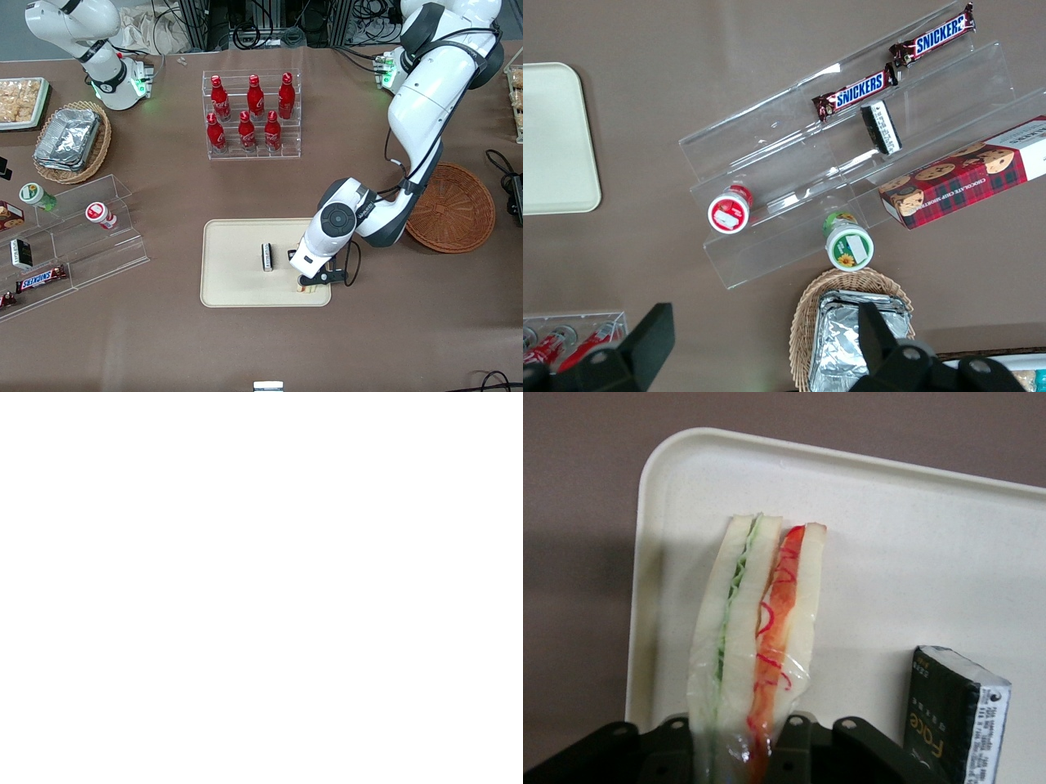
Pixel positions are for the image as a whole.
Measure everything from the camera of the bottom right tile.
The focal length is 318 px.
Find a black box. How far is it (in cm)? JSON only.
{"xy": [952, 711], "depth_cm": 15.8}
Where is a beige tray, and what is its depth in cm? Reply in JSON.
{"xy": [890, 530], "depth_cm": 18.8}
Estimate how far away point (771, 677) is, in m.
0.115
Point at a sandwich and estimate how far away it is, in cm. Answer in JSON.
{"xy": [756, 636], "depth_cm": 12.1}
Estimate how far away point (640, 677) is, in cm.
17.9
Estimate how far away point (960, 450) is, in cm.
18.7
